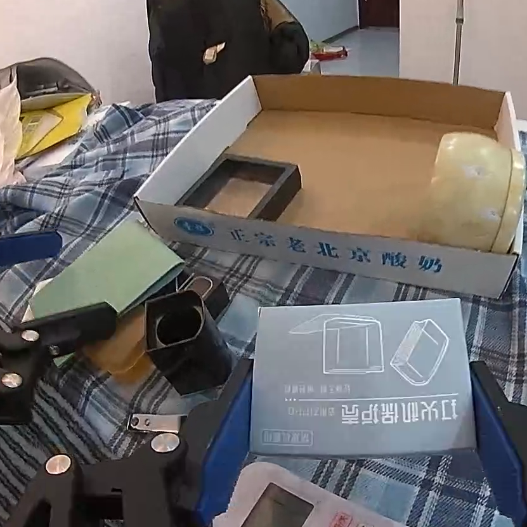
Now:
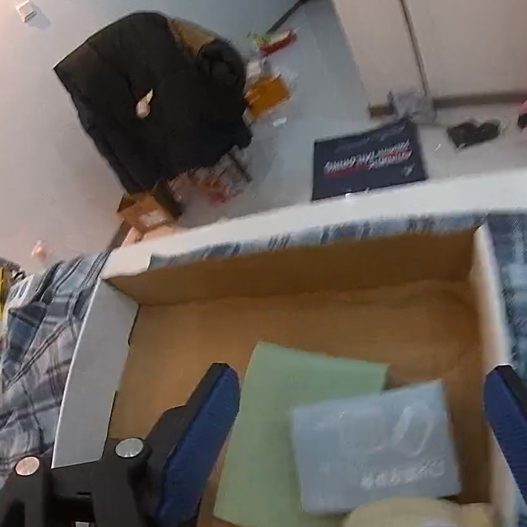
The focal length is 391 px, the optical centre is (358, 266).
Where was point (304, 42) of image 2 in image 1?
[351, 61]
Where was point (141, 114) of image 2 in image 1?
[207, 60]
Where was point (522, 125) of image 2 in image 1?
hidden
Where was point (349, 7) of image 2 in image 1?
[410, 37]
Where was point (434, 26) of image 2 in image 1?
[476, 76]
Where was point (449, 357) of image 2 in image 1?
hidden
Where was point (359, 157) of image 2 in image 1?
hidden
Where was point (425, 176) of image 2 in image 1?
hidden
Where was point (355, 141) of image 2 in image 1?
hidden
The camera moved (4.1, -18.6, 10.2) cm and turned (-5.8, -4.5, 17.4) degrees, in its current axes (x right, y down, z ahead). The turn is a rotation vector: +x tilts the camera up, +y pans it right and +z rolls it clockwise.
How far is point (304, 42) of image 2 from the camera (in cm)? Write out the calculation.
Match in image 1: (351, 61)
Lens distortion: too large to triangulate
Depth ≈ 257.5 cm
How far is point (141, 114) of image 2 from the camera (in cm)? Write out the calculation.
Match in image 1: (207, 60)
Lens distortion: too large to triangulate
Depth ≈ 110.8 cm
